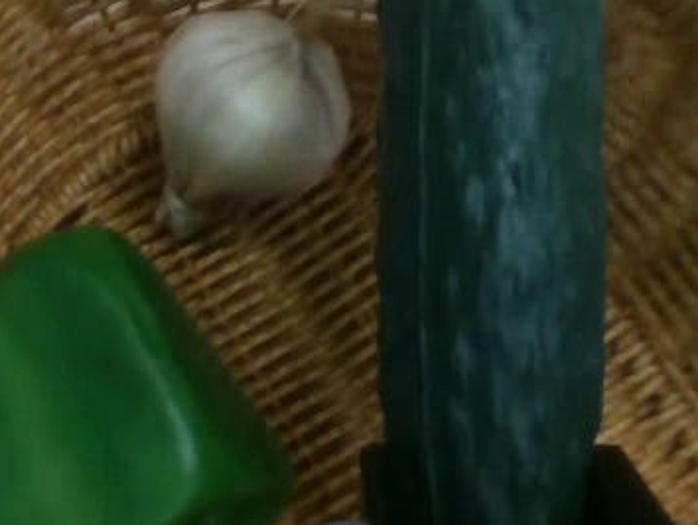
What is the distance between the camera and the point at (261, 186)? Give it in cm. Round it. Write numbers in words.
twenty-eight centimetres

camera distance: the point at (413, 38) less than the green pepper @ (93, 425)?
yes

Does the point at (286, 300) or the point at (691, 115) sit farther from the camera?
the point at (286, 300)

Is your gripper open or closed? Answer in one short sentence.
My gripper isn't fully closed; its dark jaws are apart, with a cucumber between them.

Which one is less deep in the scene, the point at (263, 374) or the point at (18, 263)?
the point at (18, 263)

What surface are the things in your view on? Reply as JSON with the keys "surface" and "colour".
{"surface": "woven wicker", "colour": "brown"}

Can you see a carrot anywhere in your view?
No, there's no carrot.

